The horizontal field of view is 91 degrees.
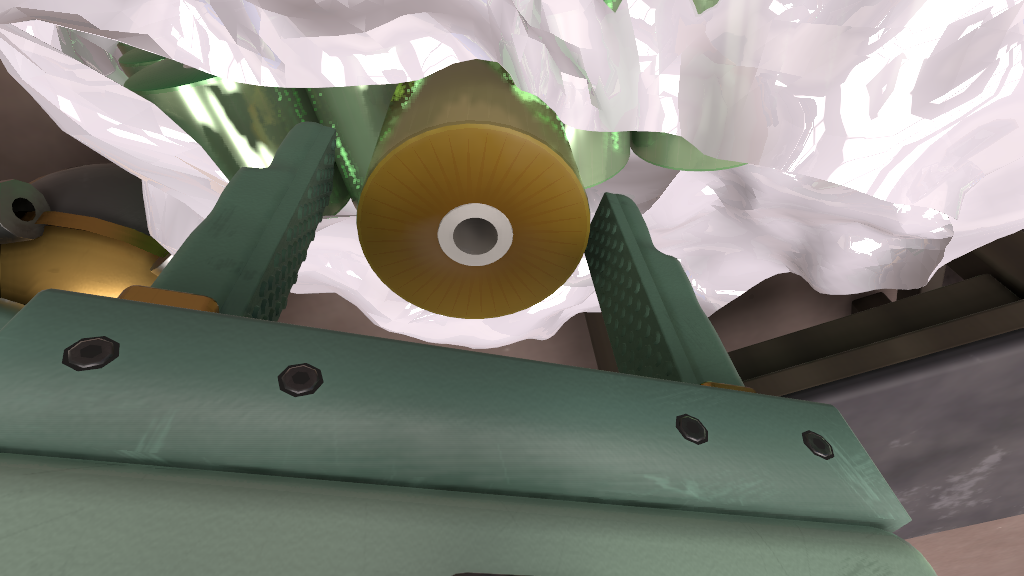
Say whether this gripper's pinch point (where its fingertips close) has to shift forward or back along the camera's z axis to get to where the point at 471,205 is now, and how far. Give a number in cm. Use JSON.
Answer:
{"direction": "back", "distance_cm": 2.5}

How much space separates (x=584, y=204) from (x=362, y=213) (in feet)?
0.18

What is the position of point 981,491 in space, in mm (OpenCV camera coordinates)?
(298, 129, 323)

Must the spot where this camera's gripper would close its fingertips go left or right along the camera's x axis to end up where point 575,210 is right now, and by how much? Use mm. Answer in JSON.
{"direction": "right", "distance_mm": 28}

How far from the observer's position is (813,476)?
0.07 metres

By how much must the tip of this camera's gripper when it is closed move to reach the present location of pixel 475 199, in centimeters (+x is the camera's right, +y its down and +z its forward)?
(0.3, 0.7, -2.6)

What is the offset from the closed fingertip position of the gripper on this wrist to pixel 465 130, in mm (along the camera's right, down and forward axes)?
(2, -6, -37)

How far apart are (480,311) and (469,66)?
0.07 metres

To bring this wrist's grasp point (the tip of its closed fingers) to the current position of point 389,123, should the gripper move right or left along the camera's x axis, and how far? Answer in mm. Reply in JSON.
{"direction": "left", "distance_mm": 20}

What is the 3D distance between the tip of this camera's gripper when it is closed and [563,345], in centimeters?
35.6

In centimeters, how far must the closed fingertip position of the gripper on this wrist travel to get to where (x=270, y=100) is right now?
8.6

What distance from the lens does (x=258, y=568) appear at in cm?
4.2

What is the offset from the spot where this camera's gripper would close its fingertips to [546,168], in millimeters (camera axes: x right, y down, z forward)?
(20, 0, -30)

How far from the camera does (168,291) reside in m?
0.07

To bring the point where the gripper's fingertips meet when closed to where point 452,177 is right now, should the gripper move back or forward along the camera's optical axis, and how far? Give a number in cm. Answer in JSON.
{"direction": "back", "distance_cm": 3.0}

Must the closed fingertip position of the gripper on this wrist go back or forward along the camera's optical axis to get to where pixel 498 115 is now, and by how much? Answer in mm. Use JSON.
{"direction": "back", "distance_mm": 33}

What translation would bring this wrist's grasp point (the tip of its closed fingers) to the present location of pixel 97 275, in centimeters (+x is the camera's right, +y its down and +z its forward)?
(-18.6, 2.3, 9.4)

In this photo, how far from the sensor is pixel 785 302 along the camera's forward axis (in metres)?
0.47

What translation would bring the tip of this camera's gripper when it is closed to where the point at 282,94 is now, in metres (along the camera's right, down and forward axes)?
(-0.069, -0.040, 0.031)

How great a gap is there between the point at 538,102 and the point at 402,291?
0.209 ft
